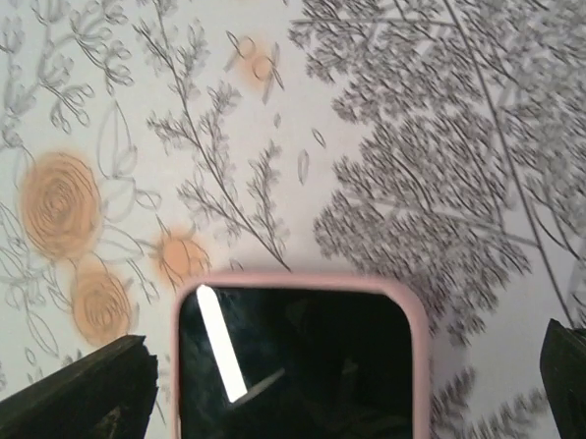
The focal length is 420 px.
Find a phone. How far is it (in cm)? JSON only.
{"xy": [301, 350], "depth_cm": 11.5}
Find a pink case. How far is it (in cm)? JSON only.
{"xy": [338, 282], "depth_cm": 11.3}
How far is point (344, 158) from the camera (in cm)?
12.1
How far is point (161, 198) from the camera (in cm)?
14.0
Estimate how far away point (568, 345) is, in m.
0.09
